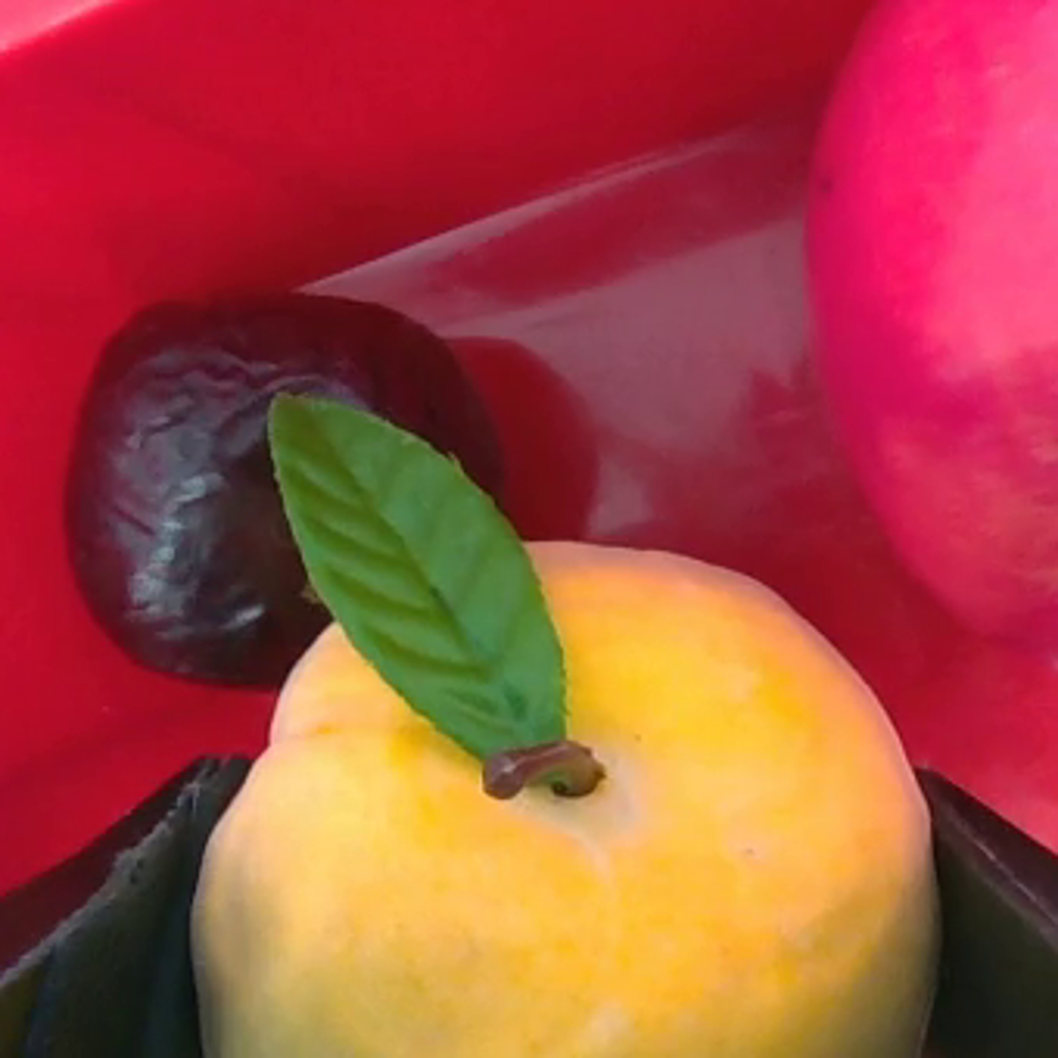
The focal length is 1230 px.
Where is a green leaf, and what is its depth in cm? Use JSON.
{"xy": [421, 571], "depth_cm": 10.0}
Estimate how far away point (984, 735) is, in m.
0.17
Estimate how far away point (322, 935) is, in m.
0.10
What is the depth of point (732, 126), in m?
0.16
